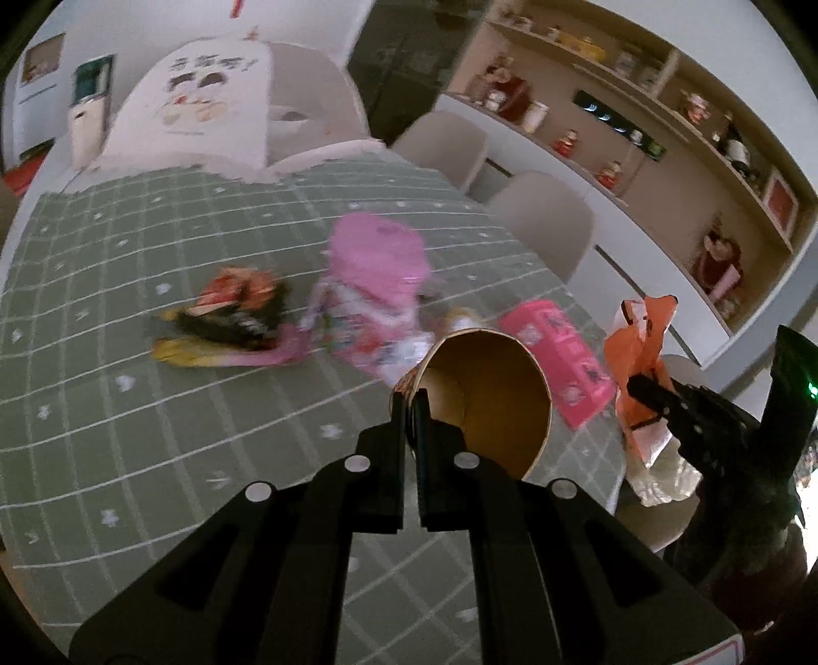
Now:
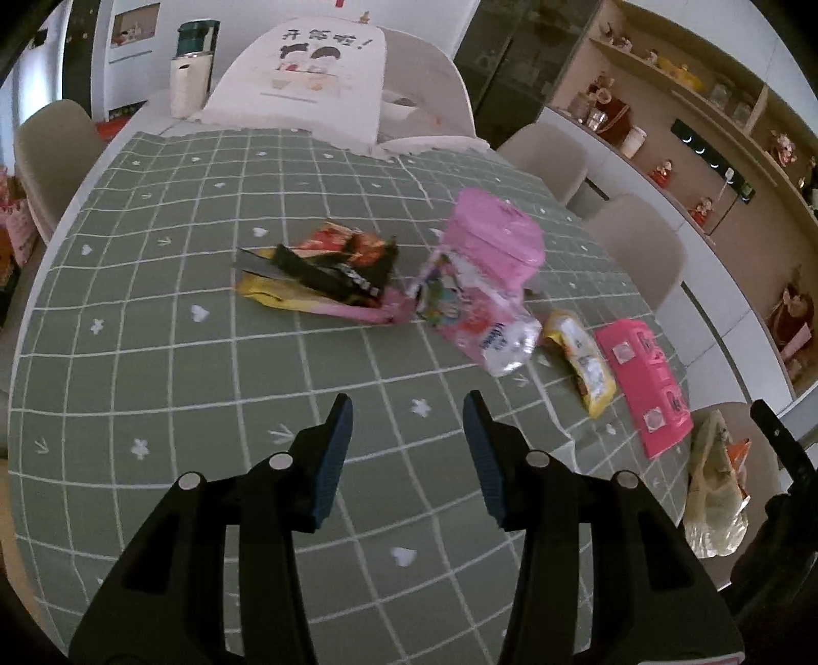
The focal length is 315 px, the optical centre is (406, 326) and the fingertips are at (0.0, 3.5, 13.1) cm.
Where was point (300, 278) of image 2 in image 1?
[203, 335]
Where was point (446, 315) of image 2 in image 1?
[340, 341]
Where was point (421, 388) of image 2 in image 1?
[330, 412]
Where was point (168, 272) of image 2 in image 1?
[91, 346]
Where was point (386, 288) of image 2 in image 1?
[280, 327]
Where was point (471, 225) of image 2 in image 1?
[349, 256]
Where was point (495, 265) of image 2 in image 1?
[376, 289]
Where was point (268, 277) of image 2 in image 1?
[176, 339]
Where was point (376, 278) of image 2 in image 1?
[270, 319]
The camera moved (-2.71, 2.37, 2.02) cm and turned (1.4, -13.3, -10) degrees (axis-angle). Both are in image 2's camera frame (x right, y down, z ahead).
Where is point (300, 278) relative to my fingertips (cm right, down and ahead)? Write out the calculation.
In image 1: (203, 335)
Lens distortion: significant, but it mostly cancels in the depth
Corrected for the turn = (203, 335) rotated by (-1.4, 13.3, 10) degrees = (295, 316)
Shift in y = 316 - 278 = 38 px
Pixels from centre = 316 - 326 = -10 px
Depth = (focal length · move down - pixels from centre · move ahead) / shift = (315 · 2.37 - (-10) · 2.02) / 38 = (746.55 - (-20.2)) / 38 = 766.75 / 38 = 20.2 cm
Right of the camera ≈ -7.1 cm
Down from the camera ≈ -3.2 cm
Offset = (right, down, depth) - fingertips = (-7.1, -3.2, 20.2) - (0.0, 3.5, 13.1) = (-7.1, -6.7, 7.1) cm
Would the fingertips close on that exact spot? no
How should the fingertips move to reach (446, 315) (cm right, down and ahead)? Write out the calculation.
In image 1: (340, 341)
Lens distortion: small
Corrected for the turn = (340, 341) rotated by (-1.4, 13.3, 10) degrees = (411, 343)
Shift in x = 411 - 446 = -35 px
Pixels from centre = 411 - 406 = 5 px
Depth = (focal length · move right - pixels from centre · move ahead) / shift = (315 · (-2.71) - 5 · 2.02) / (-35) = (-853.65 - 10.1) / (-35) = -863.75 / (-35) = 24.7 cm
Right of the camera = (x - centre x) · depth / focal length = (446 - 406) · 24.7 / 315 = 3.1 cm
Down from the camera = (y - centre y) · depth / focal length = (315 - 326) · 24.7 / 315 = -0.9 cm
Offset = (right, down, depth) - fingertips = (3.1, -0.9, 24.7) - (0.0, 3.5, 13.1) = (3.1, -4.4, 11.6) cm
Would the fingertips close on that exact spot? no
